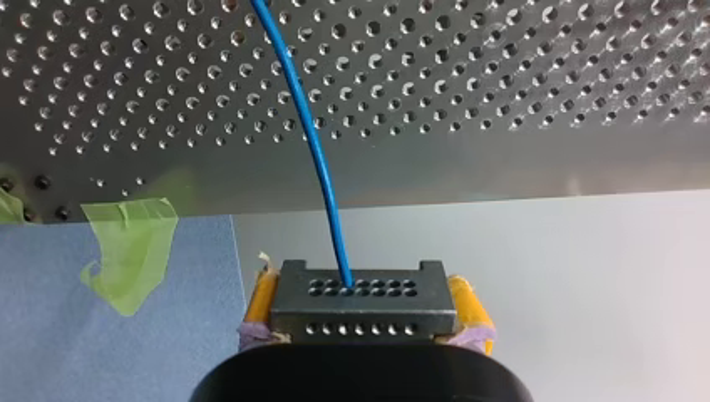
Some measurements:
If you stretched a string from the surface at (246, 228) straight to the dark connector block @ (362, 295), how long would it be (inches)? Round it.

About 18 in.

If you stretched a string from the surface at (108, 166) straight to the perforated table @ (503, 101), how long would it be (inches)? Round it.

About 11 in.

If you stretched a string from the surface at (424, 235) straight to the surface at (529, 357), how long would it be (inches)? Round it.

About 11 in.

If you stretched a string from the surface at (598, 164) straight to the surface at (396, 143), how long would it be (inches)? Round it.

About 5 in.

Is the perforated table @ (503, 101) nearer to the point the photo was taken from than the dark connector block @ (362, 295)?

Nope.

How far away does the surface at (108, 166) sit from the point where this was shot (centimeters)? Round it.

About 35 cm.

